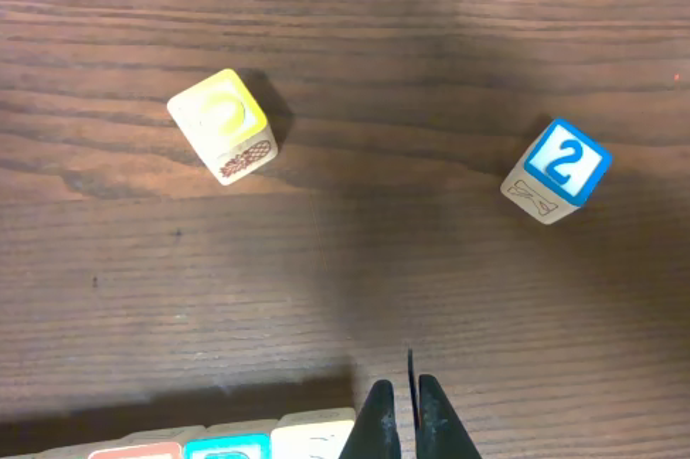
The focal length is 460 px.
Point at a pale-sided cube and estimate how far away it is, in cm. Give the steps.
Position in the image: (216, 111)
Edge pixels: (198, 84), (252, 169)
Size in pixels = √((252 − 198)² + (169 − 84)²) = 101 px
True size ≈ 3.9 cm
Distance from the camera = focal length × true size / size in pixels = 460 × 3.9 / 101 = 17.8 cm
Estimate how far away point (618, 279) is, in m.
0.214
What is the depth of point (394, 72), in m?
0.223
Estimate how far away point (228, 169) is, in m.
0.191
